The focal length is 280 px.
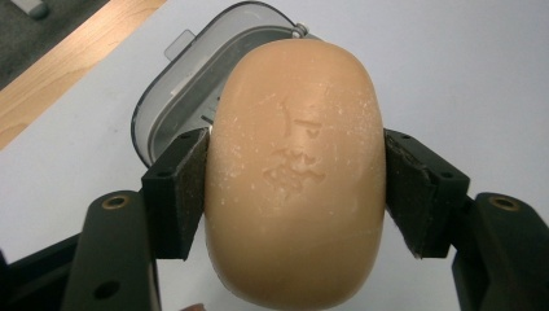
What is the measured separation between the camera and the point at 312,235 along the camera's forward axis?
77 mm

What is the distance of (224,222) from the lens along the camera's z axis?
3.27 inches

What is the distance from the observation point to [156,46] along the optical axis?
0.752 feet

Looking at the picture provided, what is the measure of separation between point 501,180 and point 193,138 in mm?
217

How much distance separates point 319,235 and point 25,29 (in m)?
1.38

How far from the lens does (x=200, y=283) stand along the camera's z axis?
0.18 metres

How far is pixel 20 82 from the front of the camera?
240 mm

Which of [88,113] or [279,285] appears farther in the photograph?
[88,113]

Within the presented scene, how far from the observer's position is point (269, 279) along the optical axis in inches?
3.09

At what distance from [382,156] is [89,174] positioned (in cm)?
19.7

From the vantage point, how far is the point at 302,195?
7.8cm

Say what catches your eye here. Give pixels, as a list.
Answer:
- clear grey soap dish (187,83)

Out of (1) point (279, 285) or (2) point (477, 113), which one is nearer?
(1) point (279, 285)

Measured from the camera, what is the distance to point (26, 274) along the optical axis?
0.06 metres

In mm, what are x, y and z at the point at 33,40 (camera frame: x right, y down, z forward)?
(-854, -406, 987)

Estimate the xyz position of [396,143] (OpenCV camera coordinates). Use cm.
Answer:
(4.1, -0.4, 9.5)

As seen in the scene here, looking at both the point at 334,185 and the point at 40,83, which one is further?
the point at 40,83
